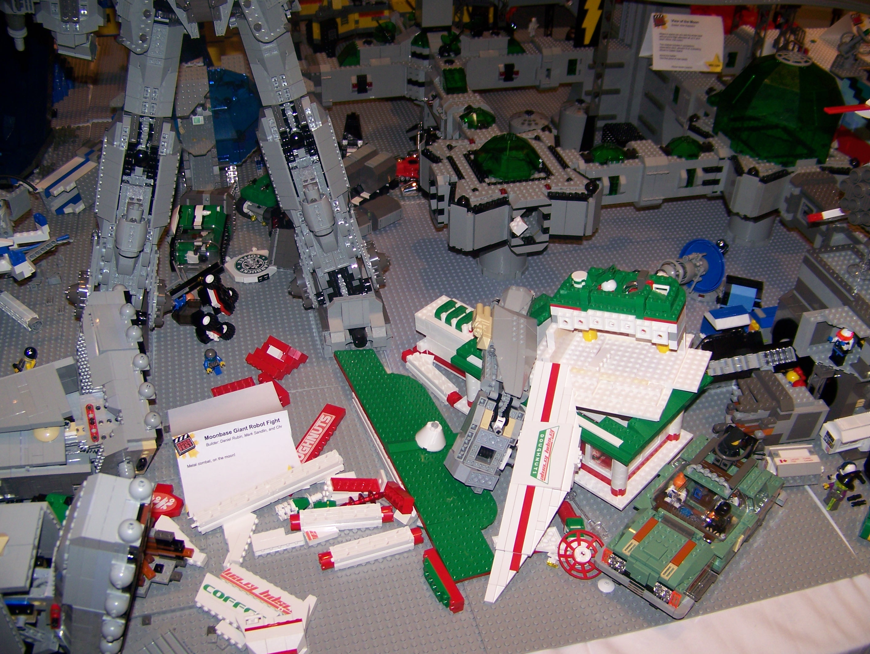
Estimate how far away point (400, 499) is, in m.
0.854
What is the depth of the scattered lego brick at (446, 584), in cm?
79.6
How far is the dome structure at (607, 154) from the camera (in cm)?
112.4
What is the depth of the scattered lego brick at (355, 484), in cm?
87.5
